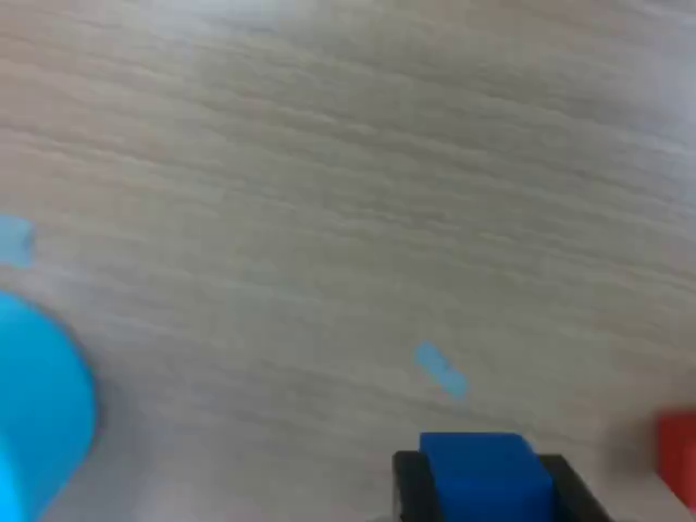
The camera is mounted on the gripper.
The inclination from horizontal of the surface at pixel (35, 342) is 82 deg.
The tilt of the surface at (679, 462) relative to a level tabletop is 89 deg.
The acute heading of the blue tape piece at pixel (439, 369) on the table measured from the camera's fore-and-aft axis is 43 deg.
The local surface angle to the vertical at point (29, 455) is 10 deg.
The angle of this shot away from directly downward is 15 deg.
